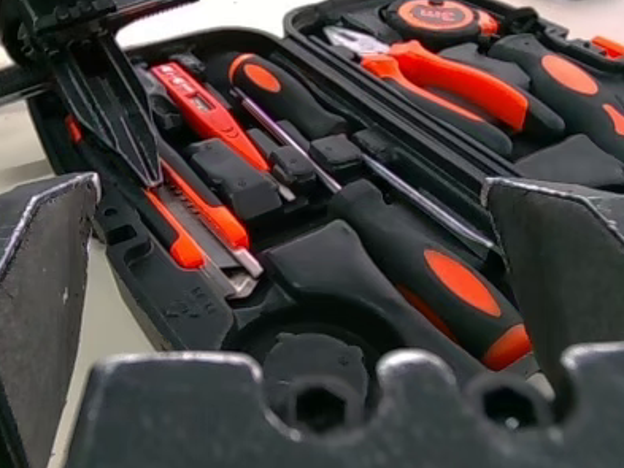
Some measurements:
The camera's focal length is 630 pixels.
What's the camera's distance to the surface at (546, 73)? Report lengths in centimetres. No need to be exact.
33 cm
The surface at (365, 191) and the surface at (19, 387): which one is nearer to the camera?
the surface at (19, 387)
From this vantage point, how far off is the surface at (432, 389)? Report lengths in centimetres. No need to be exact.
5 cm
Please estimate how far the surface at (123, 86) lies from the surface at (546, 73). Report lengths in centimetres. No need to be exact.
21 cm
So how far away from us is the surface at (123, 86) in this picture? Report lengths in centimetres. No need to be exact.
25 cm
